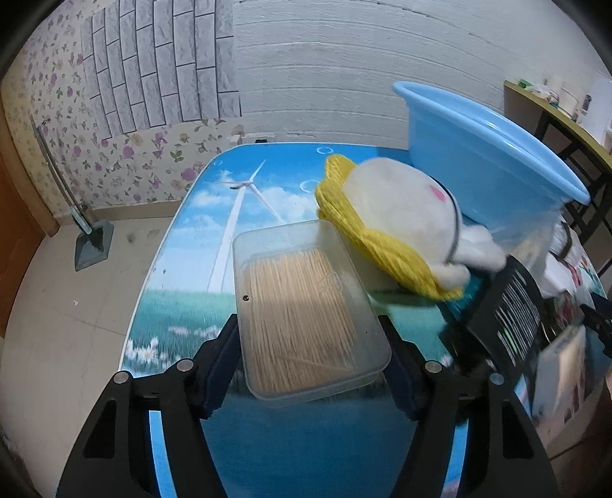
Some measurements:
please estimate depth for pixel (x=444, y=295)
10.1 cm.
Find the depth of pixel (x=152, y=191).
87.9 cm.
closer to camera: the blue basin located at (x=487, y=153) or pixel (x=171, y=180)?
The blue basin located at (x=487, y=153).
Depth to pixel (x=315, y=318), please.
9.8 cm.
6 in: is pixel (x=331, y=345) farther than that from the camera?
No.
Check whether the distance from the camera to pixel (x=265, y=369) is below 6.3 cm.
No.
